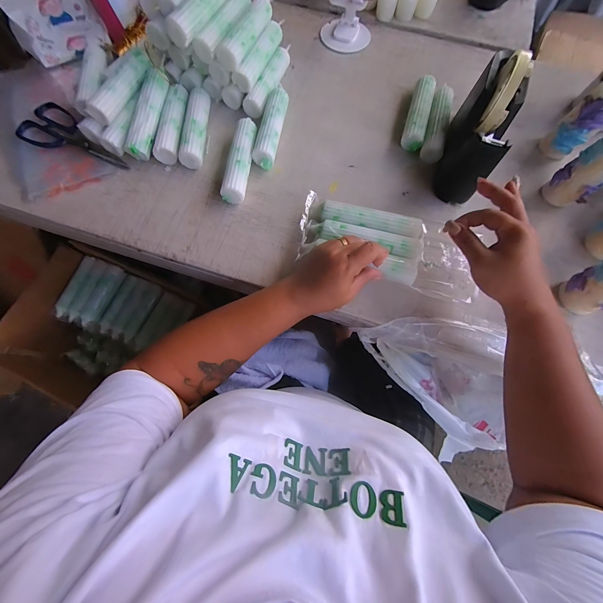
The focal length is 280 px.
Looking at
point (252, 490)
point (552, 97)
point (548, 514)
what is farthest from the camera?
point (552, 97)

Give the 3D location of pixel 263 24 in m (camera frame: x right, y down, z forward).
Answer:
(-0.060, -0.438, 0.438)

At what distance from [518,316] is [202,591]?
1.086 ft

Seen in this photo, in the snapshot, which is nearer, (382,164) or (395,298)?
(395,298)

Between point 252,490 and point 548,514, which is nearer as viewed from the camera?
point 252,490

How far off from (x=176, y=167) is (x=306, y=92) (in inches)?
10.43

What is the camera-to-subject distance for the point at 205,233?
401 millimetres

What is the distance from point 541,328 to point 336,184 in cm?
31.8

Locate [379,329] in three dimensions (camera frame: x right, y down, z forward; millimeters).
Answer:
(106, 38, 374)

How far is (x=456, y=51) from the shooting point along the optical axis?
20.61 inches

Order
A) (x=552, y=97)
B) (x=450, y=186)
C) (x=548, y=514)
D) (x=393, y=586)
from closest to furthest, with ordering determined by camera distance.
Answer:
(x=393, y=586)
(x=548, y=514)
(x=450, y=186)
(x=552, y=97)

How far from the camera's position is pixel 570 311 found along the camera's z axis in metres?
0.37

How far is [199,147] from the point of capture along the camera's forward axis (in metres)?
0.42

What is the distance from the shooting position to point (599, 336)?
1.206 ft

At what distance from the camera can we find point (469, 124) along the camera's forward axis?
0.39 m

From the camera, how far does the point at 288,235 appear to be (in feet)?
1.32

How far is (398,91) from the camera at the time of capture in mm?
493

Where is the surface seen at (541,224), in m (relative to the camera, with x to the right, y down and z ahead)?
(0.360, -0.115, 0.415)

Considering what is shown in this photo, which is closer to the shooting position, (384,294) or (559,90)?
(384,294)

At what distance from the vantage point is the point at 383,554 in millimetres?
172

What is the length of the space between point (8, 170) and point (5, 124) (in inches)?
3.61

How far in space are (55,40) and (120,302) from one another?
498 millimetres

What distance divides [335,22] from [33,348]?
0.98 metres
